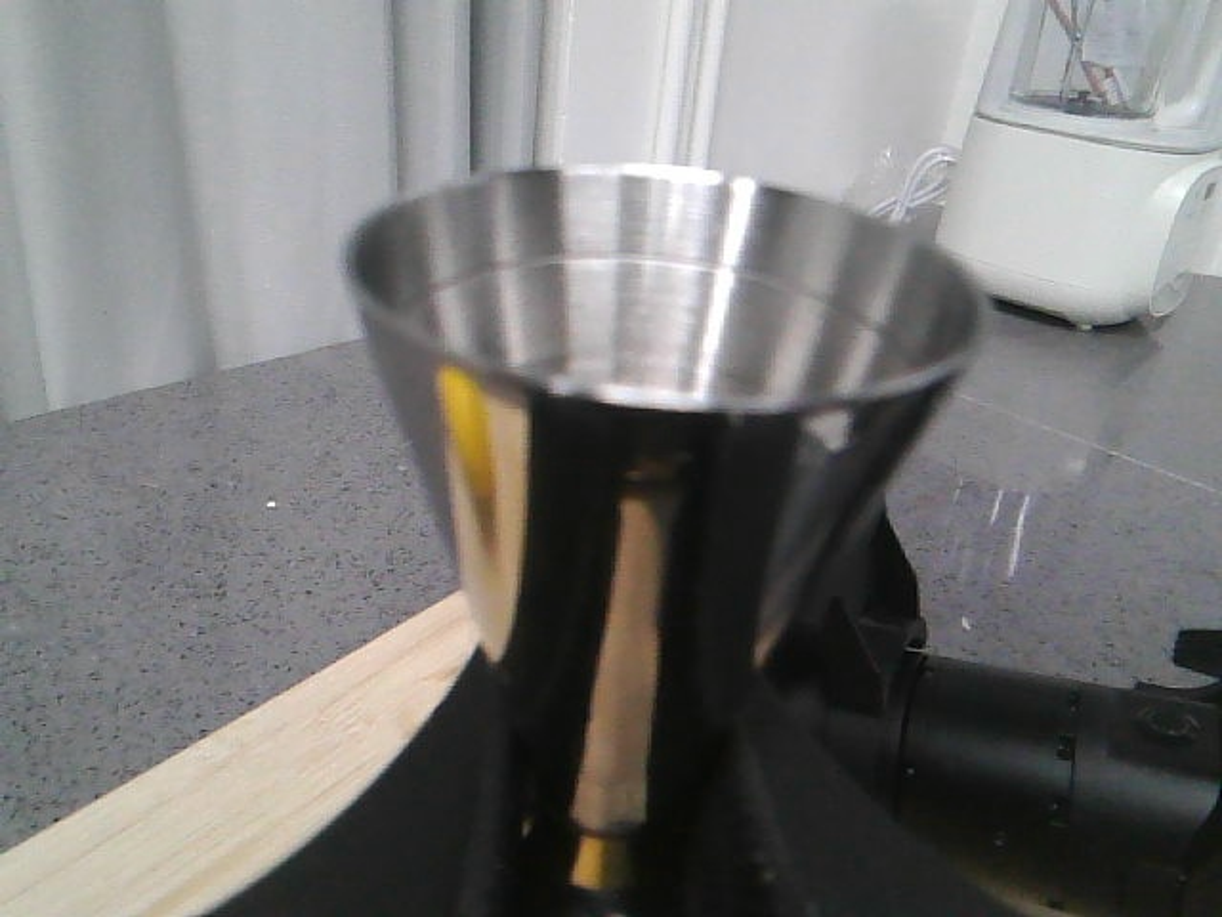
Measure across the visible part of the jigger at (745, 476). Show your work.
Actual size ≈ 3.6 cm
Edges: (459, 565), (920, 423)
Size in the image = √((920 - 459)² + (565 - 423)²) = 482 px
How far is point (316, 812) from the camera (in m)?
0.306
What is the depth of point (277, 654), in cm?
39.4
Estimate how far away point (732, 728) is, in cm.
8.2
